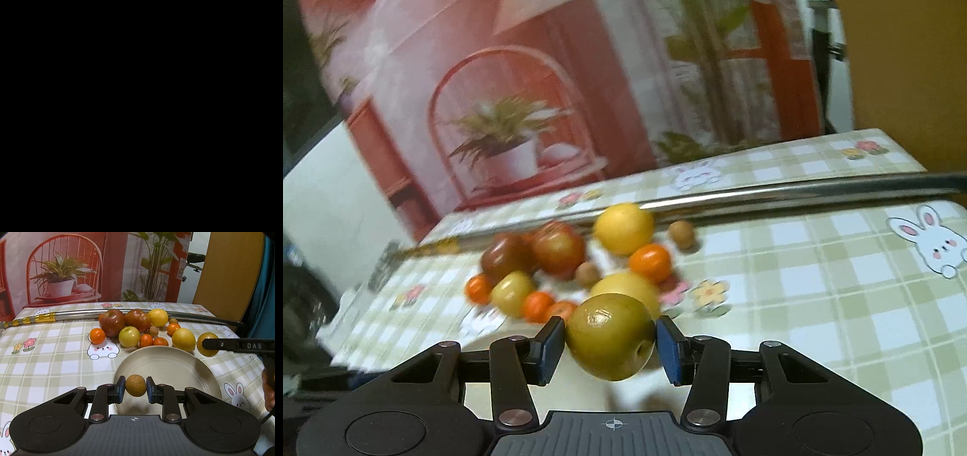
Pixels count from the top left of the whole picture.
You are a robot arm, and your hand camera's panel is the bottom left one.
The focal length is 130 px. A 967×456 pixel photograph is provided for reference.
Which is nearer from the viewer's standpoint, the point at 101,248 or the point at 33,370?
the point at 33,370

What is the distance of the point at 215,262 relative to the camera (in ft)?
1.497

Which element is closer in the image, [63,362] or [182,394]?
[182,394]

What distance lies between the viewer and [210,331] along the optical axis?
1.327 feet

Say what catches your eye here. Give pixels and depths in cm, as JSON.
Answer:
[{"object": "small brown round fruit", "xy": [135, 385], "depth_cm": 13.6}, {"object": "cream plate", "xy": [180, 368], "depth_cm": 25.2}]

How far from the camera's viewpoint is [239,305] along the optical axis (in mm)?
487

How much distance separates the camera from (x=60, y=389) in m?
0.188

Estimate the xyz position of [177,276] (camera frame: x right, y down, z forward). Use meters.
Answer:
(0.261, -0.443, 0.680)

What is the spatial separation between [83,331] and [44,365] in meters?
0.139

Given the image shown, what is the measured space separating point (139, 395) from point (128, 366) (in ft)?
0.308

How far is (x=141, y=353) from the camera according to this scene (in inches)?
9.78

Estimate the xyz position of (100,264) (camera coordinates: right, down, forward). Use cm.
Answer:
(-16.9, -41.1, 51.8)

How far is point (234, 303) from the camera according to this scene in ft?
1.629

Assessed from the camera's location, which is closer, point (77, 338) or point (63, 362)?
point (63, 362)

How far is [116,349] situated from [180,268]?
69.5 cm

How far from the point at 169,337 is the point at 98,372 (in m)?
0.212

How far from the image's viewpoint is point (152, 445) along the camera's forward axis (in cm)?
4.1

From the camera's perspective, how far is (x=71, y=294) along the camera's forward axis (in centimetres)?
56.6
